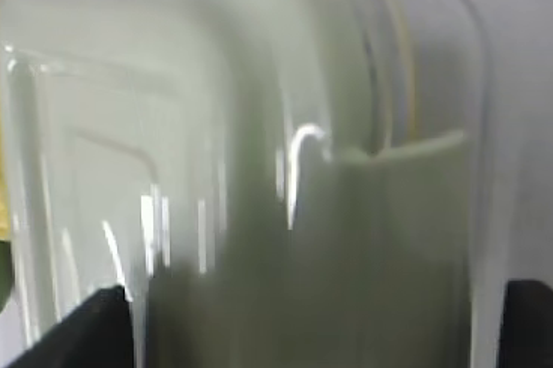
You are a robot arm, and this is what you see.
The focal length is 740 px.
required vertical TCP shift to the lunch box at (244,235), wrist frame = Up 2.6 cm.
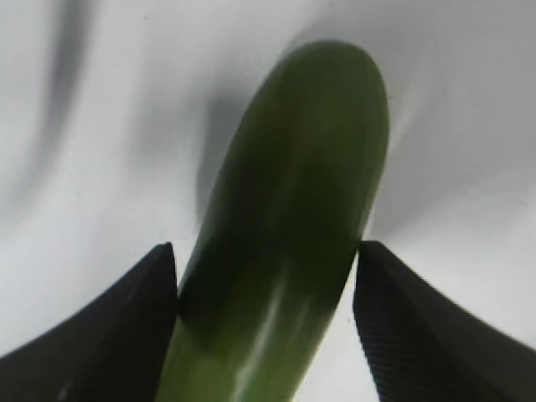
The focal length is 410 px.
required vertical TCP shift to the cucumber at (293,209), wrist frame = Up 2.3 cm.
